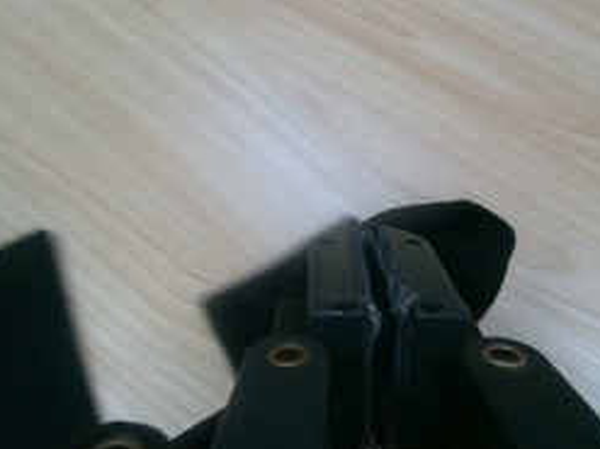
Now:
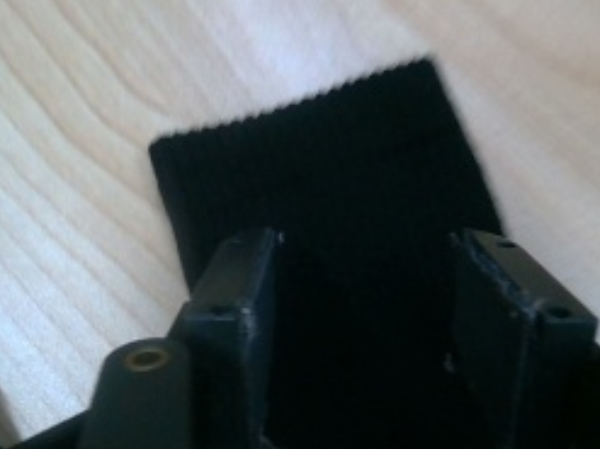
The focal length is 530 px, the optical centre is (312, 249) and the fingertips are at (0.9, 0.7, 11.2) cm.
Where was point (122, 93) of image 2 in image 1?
[184, 276]
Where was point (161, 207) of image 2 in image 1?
[218, 340]
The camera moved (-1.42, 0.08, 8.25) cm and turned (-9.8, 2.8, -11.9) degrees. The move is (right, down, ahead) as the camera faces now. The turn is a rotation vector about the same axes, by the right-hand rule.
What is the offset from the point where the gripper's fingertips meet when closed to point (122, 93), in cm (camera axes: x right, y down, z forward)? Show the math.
Same point in image 1: (184, 276)
Lens distortion: small
Corrected for the turn = (184, 276) rotated by (9.8, -2.8, 11.9) degrees = (162, 155)
Shift in y = 155 - 93 = 62 px
Pixels from centre = 155 - 249 = -94 px
Depth = (focal length * move down - pixels from centre * move ahead) / shift = (530 * 0.08 - (-94) * 8.25) / 62 = (42.4 - (-775.5)) / 62 = 817.9 / 62 = 13.2 cm
Right of the camera = (x - centre x) * depth / focal length = (122 - 312) * 13.2 / 530 = -4.7 cm
Down from the camera = (y - centre y) * depth / focal length = (93 - 249) * 13.2 / 530 = -3.9 cm
From the fingertips = (right, down, depth) - fingertips = (-4.7, -3.9, 13.2) - (0.9, 0.7, 11.2) = (-5.6, -4.6, 2.0) cm
Would closing now pinch that exact spot? no
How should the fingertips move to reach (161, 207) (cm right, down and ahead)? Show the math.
Same point in image 1: (218, 340)
Lens distortion: small
Corrected for the turn = (218, 340) rotated by (9.8, -2.8, 11.9) degrees = (185, 226)
Shift in x = 185 - 161 = 24 px
Pixels from centre = 185 - 312 = -127 px
Depth = (focal length * move right - pixels from centre * move ahead) / shift = (530 * (-1.42) - (-127) * 8.25) / 24 = (-752.6 - (-1047.75)) / 24 = 295.15 / 24 = 12.3 cm
Right of the camera = (x - centre x) * depth / focal length = (161 - 312) * 12.3 / 530 = -3.5 cm
Down from the camera = (y - centre y) * depth / focal length = (207 - 249) * 12.3 / 530 = -1.0 cm
From the fingertips = (right, down, depth) - fingertips = (-3.5, -1.0, 12.3) - (0.9, 0.7, 11.2) = (-4.4, -1.7, 1.1) cm
Would closing now pinch that exact spot? no
